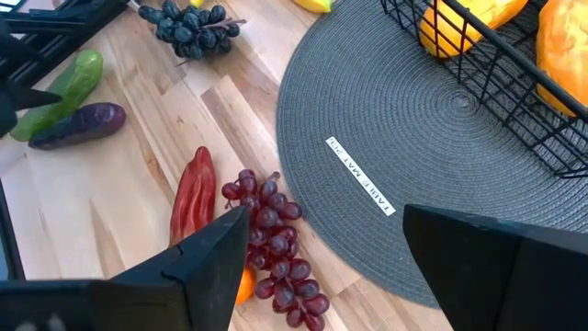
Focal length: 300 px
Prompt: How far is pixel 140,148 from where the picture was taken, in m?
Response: About 0.376 meters from the camera.

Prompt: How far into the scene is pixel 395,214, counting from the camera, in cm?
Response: 27.9 centimeters.

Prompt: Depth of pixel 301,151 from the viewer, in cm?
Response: Roughly 31.9 centimeters.

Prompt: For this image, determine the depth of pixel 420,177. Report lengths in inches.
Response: Approximately 11.1 inches.

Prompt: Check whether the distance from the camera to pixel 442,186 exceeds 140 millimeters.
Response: yes

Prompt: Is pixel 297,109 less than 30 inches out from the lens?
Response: yes

